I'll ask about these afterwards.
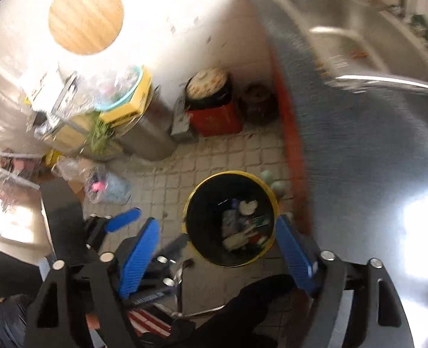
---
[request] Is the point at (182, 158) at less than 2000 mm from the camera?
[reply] Yes
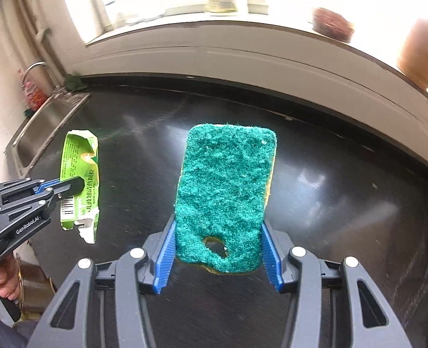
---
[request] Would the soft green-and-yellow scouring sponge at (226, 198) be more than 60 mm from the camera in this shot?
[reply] Yes
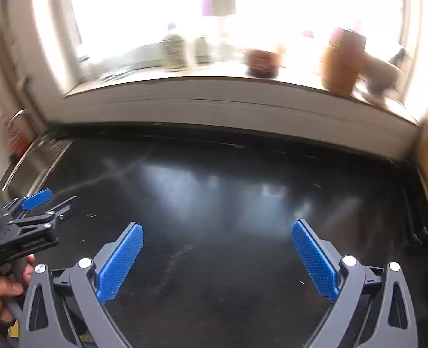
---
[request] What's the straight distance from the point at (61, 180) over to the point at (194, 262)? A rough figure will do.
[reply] 491 mm
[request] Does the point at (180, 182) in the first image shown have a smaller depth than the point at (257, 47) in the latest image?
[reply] No
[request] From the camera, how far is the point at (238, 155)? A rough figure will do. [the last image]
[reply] 427 mm
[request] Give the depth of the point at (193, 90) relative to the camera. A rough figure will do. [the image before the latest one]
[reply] 373 mm
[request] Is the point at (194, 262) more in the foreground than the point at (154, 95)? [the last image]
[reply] Yes
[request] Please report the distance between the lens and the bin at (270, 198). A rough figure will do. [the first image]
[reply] 424 mm
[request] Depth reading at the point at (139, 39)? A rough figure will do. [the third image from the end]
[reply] 697 mm
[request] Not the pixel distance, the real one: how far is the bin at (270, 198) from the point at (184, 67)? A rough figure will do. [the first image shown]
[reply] 866 mm
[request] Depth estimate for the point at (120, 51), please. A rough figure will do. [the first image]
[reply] 746 mm
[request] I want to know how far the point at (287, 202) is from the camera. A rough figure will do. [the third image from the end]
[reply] 864 mm
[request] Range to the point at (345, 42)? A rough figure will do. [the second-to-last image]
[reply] 155 mm
